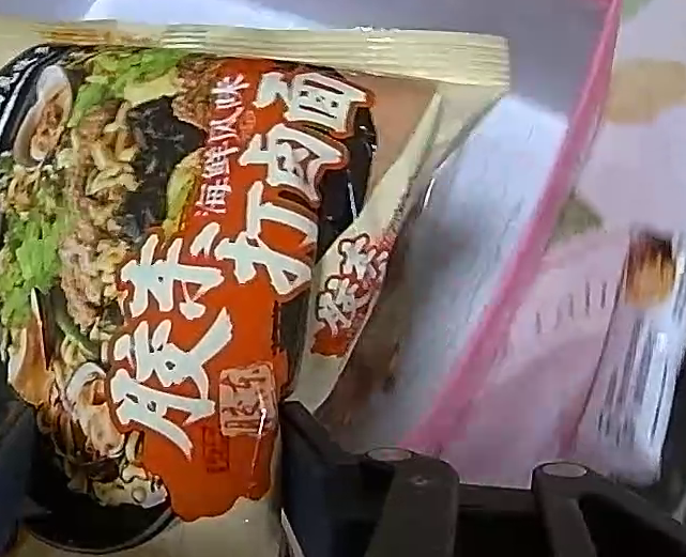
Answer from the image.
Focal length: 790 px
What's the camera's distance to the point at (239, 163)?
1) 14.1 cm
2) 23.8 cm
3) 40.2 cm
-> 1
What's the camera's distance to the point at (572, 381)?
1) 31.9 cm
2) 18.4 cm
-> 1
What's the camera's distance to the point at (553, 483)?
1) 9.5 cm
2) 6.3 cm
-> 1
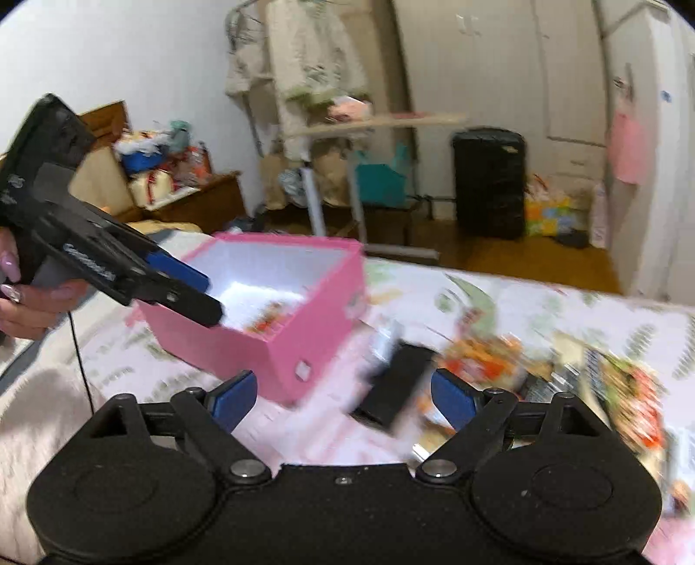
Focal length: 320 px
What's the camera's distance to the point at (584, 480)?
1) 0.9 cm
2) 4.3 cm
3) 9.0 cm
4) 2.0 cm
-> 2
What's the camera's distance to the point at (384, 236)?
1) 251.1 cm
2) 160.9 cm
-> 2
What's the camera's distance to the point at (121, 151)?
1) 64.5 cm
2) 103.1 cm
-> 2
